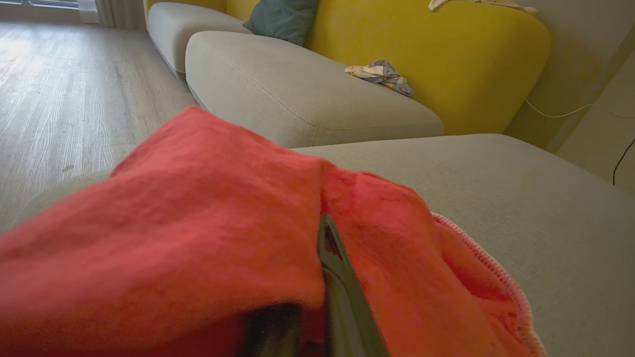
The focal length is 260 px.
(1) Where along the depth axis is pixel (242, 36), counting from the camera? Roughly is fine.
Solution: roughly 114 cm
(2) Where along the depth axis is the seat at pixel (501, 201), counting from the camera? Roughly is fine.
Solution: roughly 37 cm
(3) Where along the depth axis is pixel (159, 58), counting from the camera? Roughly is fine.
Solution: roughly 188 cm
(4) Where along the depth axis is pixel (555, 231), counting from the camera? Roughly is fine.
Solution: roughly 34 cm
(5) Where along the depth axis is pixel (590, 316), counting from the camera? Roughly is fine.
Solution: roughly 23 cm
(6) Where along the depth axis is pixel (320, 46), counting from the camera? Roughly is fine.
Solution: roughly 130 cm
